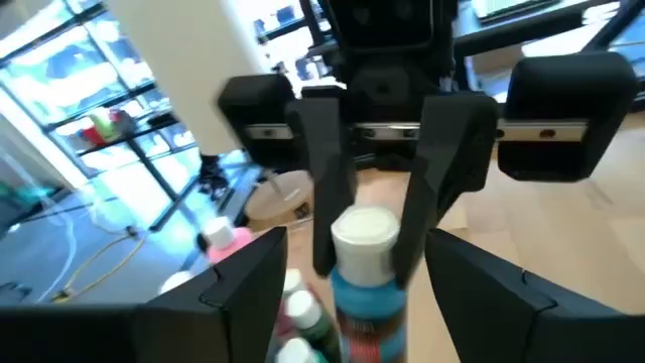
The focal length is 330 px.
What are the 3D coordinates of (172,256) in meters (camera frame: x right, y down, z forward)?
(-1.040, 0.489, 2.210)

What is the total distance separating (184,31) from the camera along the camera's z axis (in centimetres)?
40.4

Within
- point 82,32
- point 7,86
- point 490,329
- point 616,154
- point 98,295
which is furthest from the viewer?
point 7,86

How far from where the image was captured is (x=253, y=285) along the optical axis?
73 millimetres

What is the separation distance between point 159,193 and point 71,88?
5.842 ft

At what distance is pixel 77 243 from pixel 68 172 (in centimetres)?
165.4

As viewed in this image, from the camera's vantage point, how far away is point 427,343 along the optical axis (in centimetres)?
32.3

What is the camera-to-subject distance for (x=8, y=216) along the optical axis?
12.387 feet

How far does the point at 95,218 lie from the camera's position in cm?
326.2

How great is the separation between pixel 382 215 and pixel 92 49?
14.147 feet

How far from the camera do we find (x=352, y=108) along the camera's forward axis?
17.4 centimetres

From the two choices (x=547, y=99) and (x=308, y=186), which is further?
(x=308, y=186)

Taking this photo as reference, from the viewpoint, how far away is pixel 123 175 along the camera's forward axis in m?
3.94

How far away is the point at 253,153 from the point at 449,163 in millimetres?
123

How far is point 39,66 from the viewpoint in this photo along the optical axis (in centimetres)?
353.1

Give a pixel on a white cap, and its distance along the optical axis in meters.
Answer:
(363,253), 0.117 meters

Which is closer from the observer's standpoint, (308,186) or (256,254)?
(256,254)

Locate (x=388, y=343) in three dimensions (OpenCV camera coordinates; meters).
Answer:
(0.027, 0.067, 0.138)
